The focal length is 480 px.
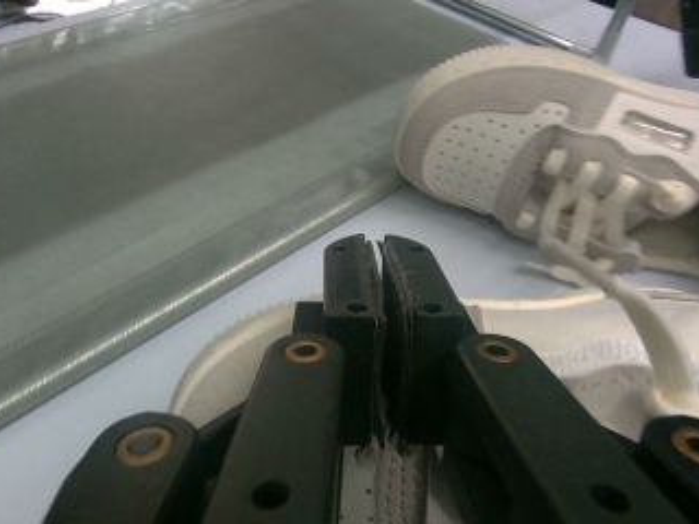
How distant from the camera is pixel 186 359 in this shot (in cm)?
17.6

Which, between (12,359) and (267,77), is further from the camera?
(267,77)

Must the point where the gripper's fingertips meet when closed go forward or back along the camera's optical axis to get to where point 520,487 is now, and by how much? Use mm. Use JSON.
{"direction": "back", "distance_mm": 60}

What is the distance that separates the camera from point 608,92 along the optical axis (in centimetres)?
18.7

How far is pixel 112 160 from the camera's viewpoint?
24.5cm

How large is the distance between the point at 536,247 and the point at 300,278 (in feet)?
0.36

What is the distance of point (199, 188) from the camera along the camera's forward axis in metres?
0.23

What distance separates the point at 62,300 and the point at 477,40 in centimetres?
32.4

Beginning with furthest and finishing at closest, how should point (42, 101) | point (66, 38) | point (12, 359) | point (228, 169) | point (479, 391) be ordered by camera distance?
point (66, 38) → point (42, 101) → point (228, 169) → point (12, 359) → point (479, 391)

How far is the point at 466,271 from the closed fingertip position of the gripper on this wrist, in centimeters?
10.9

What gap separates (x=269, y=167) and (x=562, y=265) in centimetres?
14.8

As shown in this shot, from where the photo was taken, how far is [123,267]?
199 millimetres

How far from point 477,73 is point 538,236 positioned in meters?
0.07

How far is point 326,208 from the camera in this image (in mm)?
228

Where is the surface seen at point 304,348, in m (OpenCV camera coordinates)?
(-0.007, 0.014, 0.075)

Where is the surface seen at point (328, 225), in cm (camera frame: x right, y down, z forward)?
(-1.0, -1.7, 22.4)

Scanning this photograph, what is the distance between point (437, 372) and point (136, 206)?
189 millimetres

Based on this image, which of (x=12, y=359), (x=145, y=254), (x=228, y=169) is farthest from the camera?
(x=228, y=169)

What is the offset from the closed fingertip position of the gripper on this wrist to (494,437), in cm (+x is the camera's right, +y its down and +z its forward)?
(1.3, 1.5, -5.4)

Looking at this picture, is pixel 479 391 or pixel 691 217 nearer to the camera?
pixel 479 391

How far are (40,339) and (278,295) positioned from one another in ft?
0.30

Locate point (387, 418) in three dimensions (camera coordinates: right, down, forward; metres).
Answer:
(0.007, 0.029, 0.087)

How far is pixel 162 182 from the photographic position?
236 mm

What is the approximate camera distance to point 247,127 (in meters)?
0.27

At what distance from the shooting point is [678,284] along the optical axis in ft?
0.70

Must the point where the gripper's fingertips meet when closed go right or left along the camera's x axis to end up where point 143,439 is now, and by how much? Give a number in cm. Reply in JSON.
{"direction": "left", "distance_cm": 3.1}

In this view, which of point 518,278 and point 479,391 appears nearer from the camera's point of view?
point 479,391
